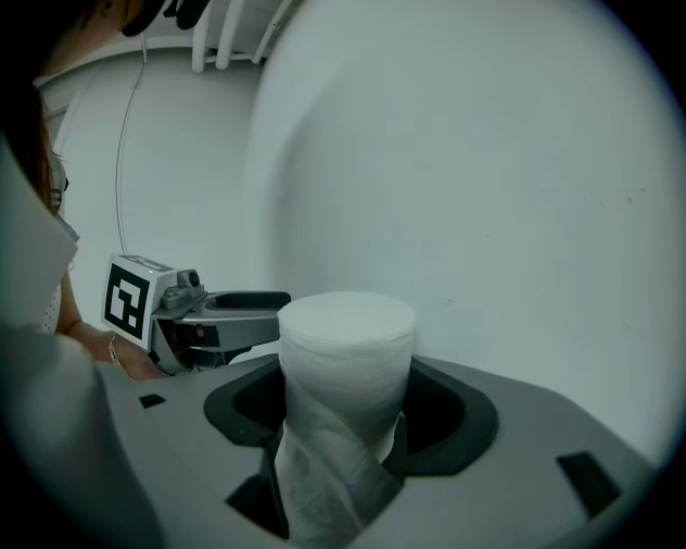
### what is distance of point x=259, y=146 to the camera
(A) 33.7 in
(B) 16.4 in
B

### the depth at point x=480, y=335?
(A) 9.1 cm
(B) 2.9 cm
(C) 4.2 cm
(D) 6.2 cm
D

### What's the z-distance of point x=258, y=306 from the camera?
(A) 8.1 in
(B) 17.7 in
A

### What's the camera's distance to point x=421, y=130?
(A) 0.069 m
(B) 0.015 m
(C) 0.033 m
A

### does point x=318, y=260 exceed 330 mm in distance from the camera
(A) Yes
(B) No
B

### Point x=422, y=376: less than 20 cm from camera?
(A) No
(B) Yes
B

